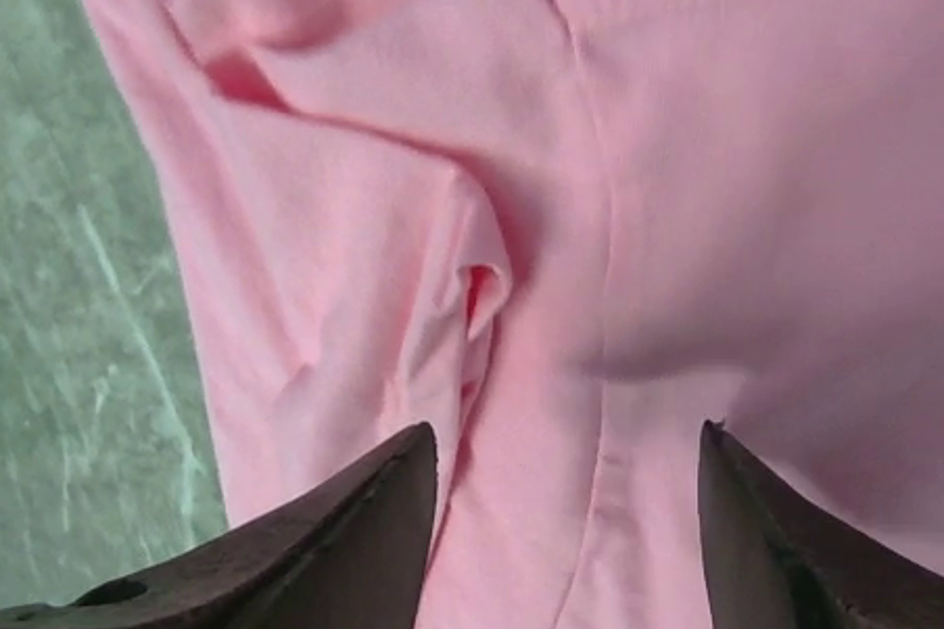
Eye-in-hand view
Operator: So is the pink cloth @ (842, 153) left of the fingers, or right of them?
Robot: right
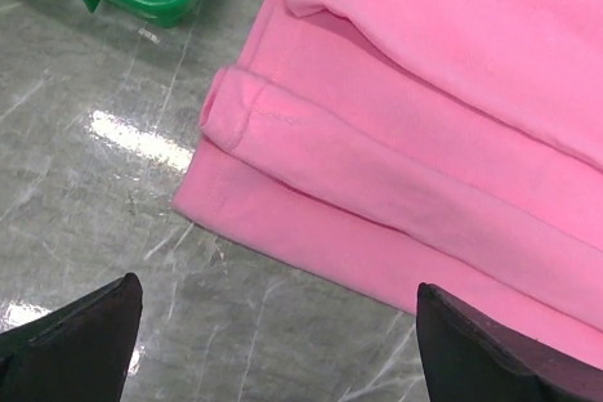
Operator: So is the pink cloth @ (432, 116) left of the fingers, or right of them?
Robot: right
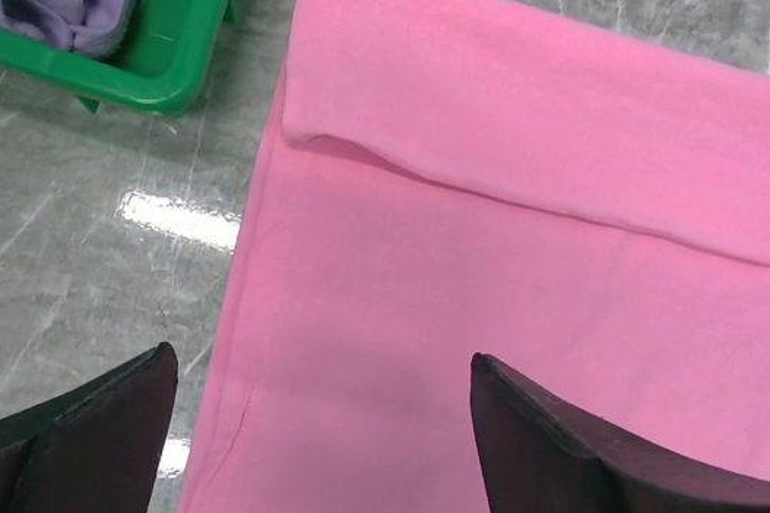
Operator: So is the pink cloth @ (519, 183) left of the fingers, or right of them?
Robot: right
